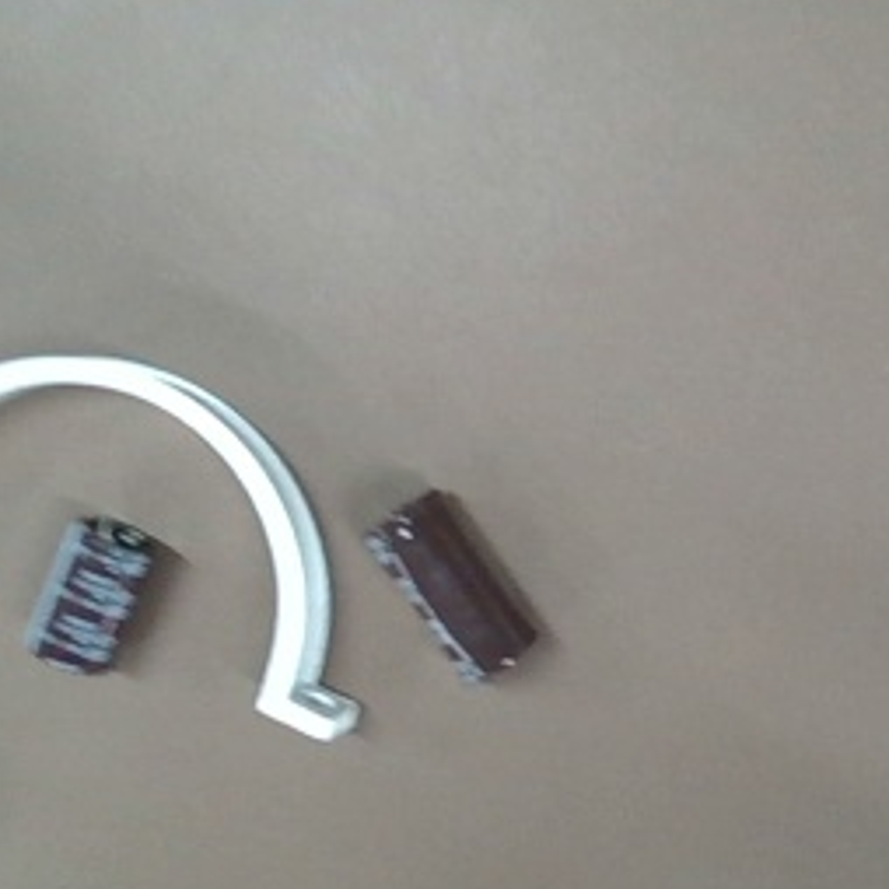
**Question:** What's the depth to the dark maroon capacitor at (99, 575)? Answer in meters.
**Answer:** About 0.446 meters.

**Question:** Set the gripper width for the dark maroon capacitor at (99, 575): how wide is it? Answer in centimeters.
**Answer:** About 2.9 centimeters.

